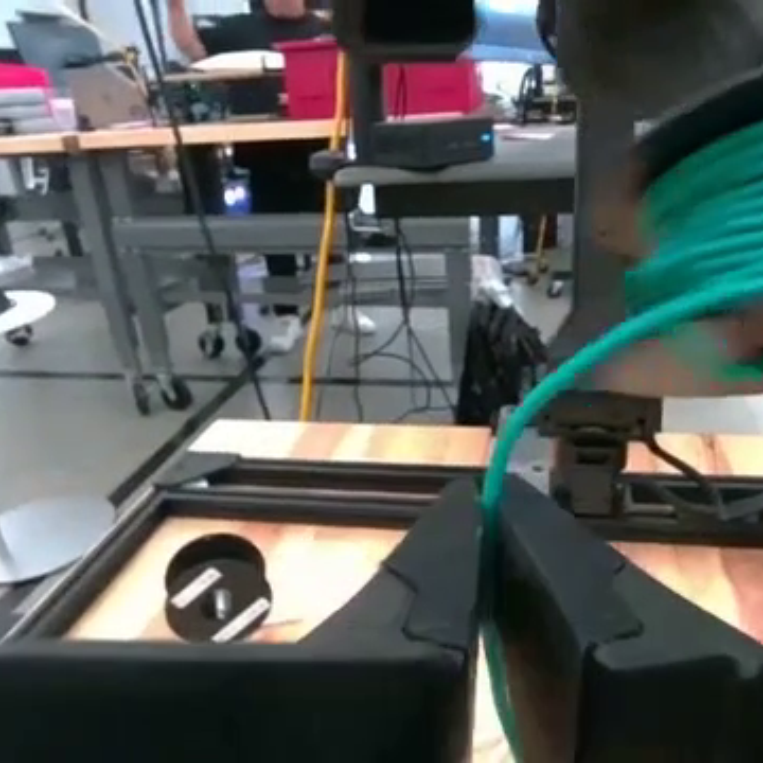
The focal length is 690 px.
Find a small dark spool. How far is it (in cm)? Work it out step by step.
Position in the image: (221, 552)
Endpoints: (166, 613), (260, 551)
Apparent size = √((260 - 166)² + (613 - 551)²) = 113 px
Real size ≈ 7.0 cm
Distance = focal length · real size / apparent size = 690 · 7.0 / 113 = 42.7 cm
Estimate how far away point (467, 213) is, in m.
0.84
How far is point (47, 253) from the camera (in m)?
3.41
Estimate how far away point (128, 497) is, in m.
2.03
